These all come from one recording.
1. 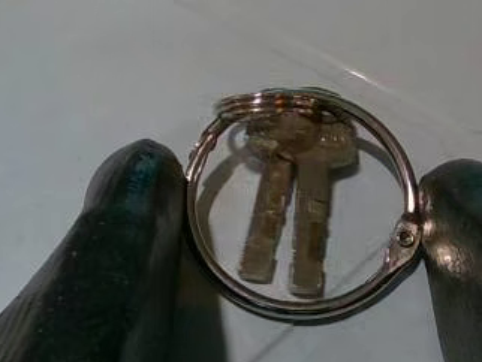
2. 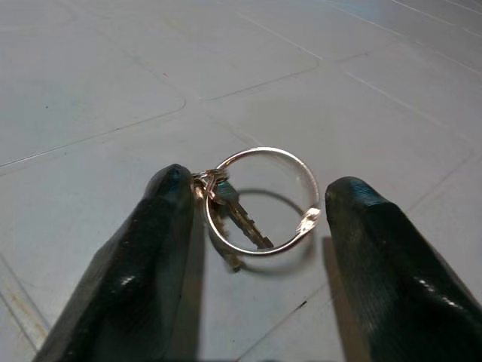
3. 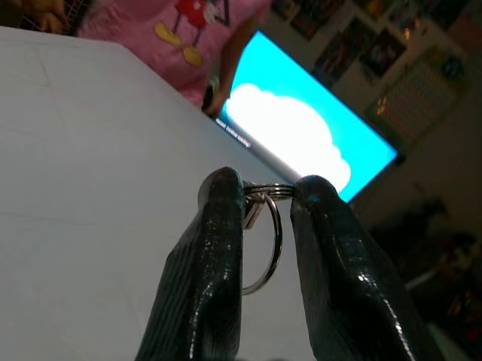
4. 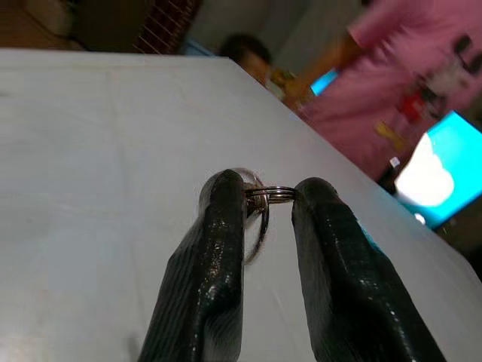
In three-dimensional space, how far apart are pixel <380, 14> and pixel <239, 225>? 0.968 metres
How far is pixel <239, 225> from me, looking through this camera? 0.072 metres
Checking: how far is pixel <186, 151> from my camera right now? 0.284 metres
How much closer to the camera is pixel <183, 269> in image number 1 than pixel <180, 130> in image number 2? 0.043 metres
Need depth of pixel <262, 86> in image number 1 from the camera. 0.131 metres
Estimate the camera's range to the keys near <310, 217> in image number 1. 0.107 metres
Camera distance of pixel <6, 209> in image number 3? 0.190 metres
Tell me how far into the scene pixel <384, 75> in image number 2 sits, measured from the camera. 0.224 metres
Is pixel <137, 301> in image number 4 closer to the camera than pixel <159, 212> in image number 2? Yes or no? no
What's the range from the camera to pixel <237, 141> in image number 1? 0.125 metres
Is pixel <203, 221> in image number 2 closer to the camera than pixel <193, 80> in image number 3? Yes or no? yes
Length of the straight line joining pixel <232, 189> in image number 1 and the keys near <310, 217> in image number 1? 0.019 metres
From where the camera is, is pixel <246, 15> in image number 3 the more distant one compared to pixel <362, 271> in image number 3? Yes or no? yes
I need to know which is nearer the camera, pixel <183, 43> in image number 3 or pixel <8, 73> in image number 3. pixel <8, 73> in image number 3
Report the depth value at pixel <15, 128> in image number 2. 0.133 metres
